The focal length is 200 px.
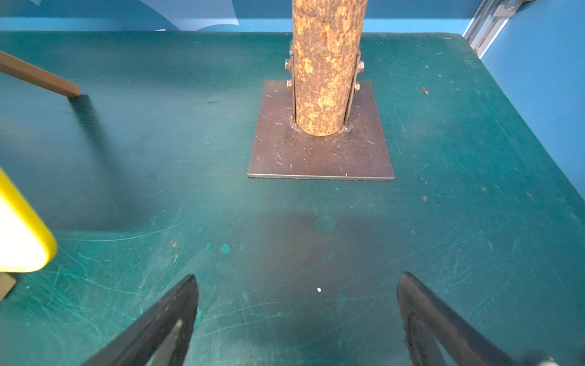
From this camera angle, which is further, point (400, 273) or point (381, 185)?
point (381, 185)

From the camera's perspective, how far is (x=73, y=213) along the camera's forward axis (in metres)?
0.197

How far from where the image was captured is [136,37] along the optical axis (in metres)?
0.389

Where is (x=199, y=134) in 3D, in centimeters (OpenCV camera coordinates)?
(-11.2, -4.8, 25.0)

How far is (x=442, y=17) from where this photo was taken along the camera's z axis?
36.2 centimetres

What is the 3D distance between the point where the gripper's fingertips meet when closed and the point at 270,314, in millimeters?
74

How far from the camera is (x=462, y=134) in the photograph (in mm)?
243

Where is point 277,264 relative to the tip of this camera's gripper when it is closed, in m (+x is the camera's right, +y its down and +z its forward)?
(-0.012, 0.017, 0.075)

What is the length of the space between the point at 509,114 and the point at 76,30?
73.0 centimetres

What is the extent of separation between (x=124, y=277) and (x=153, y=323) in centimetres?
13.5

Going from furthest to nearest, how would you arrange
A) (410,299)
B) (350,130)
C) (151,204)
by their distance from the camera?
(350,130)
(151,204)
(410,299)

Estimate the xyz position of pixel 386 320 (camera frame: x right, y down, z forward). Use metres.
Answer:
(0.070, 0.097, 0.149)

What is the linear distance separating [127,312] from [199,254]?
59 millimetres

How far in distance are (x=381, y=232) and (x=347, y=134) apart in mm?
111

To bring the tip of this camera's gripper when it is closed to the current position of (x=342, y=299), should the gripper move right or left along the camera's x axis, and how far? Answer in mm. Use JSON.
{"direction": "right", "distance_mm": 39}

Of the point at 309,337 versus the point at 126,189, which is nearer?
the point at 309,337

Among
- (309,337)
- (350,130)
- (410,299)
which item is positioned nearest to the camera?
(410,299)

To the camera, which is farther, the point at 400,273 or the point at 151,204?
the point at 151,204

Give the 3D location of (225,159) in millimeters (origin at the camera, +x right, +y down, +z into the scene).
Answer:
(-73, -18, 229)

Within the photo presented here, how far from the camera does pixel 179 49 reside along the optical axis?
14.21 inches

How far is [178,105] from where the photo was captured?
0.919 feet

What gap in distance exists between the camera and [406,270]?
0.167m

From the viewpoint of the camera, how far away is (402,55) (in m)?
0.337

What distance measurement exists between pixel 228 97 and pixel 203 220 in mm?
170

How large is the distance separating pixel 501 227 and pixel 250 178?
23.8cm

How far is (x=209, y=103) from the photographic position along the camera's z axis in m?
0.281

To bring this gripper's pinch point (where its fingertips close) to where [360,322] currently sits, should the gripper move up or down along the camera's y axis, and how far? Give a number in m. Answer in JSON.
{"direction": "down", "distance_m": 0.048}
